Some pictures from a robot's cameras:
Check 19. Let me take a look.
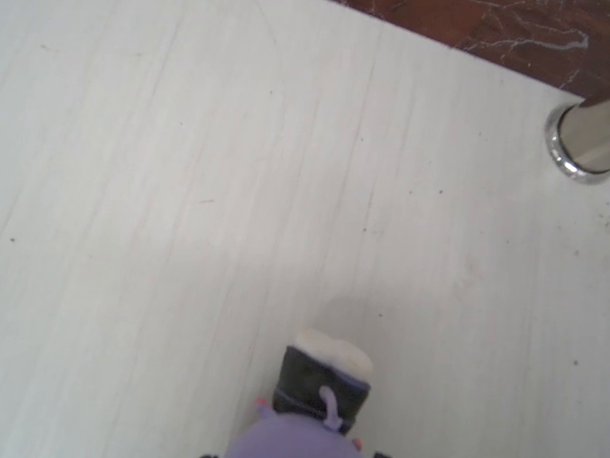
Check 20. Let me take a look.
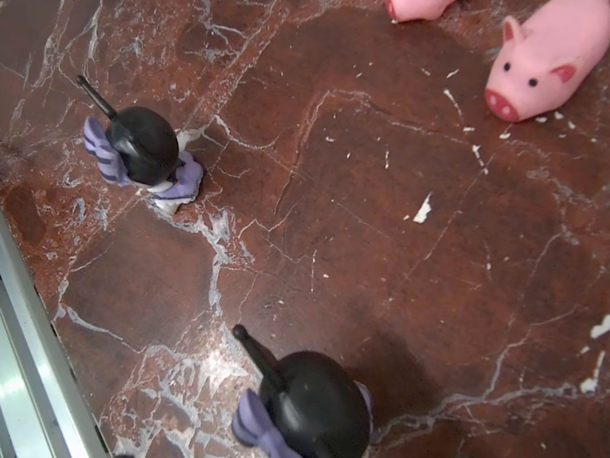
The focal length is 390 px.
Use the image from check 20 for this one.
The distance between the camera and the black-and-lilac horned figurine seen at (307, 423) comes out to 4 inches.
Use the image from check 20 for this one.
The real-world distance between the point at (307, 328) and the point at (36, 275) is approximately 7 inches.
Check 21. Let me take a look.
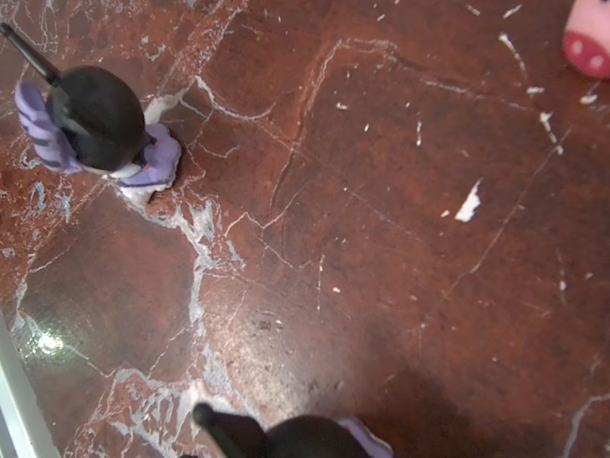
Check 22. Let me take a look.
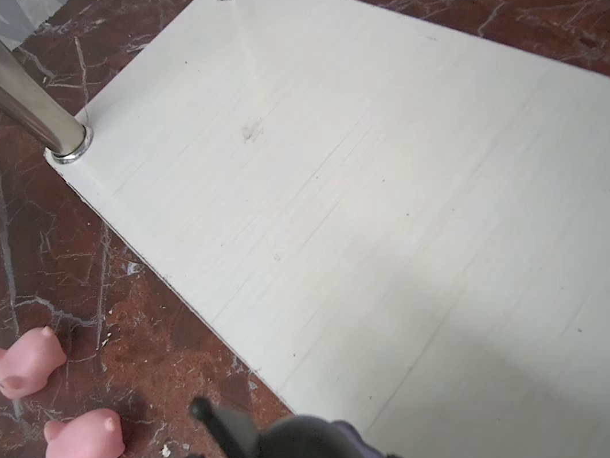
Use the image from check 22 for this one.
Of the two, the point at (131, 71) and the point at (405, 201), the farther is the point at (131, 71).
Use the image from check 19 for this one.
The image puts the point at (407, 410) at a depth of 5 inches.
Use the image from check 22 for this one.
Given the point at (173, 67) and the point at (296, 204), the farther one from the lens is the point at (173, 67).
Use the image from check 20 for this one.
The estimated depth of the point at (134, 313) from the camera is 8 inches.
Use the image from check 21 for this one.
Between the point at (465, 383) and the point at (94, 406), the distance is 6 inches.
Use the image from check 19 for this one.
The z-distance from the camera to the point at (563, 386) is 5 inches.
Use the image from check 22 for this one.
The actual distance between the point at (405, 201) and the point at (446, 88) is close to 3 inches.
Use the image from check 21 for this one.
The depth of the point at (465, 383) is 5 inches.
